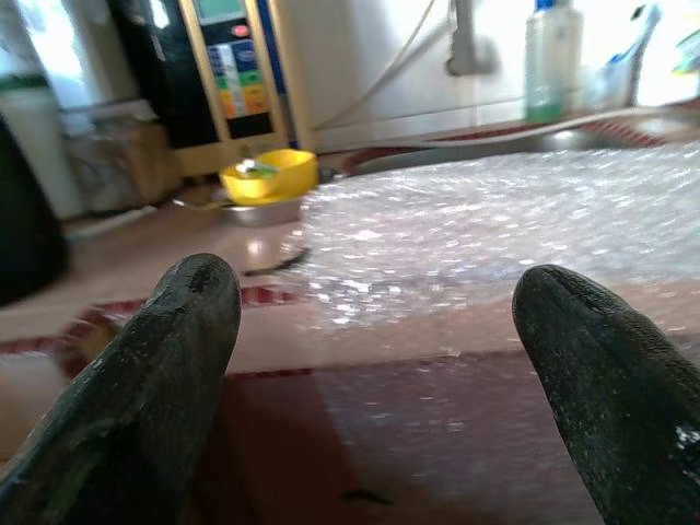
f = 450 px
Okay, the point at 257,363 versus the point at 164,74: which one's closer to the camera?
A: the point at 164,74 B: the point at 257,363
B
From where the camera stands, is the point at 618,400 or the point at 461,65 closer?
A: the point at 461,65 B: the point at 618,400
B
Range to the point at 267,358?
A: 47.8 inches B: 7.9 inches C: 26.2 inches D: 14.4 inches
D
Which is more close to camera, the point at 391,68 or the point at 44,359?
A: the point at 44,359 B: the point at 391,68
A
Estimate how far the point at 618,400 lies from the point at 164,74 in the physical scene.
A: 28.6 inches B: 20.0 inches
A
